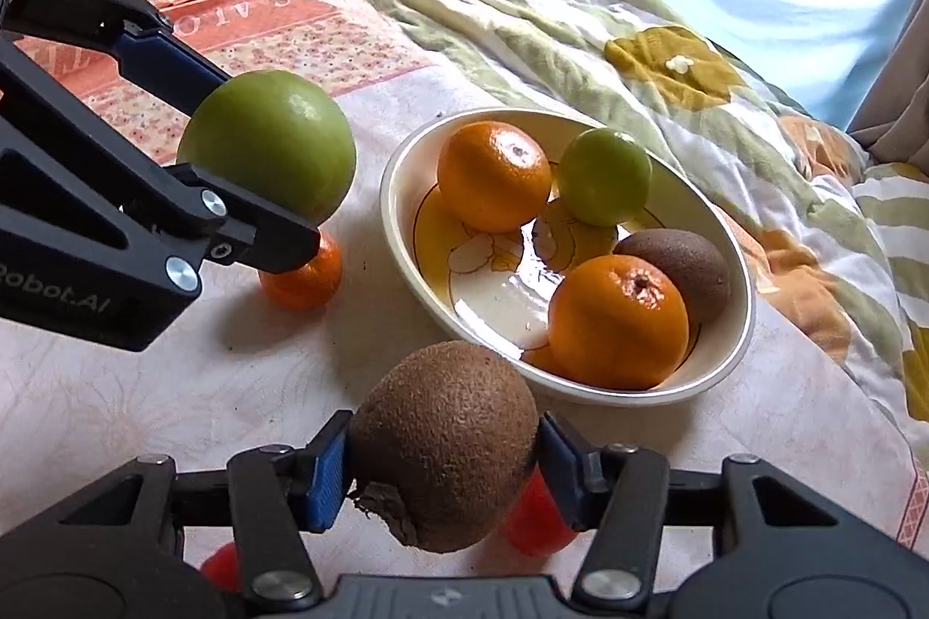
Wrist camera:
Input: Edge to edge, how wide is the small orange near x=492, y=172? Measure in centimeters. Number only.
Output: 5.8
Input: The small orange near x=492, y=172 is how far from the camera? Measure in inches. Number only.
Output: 10.3
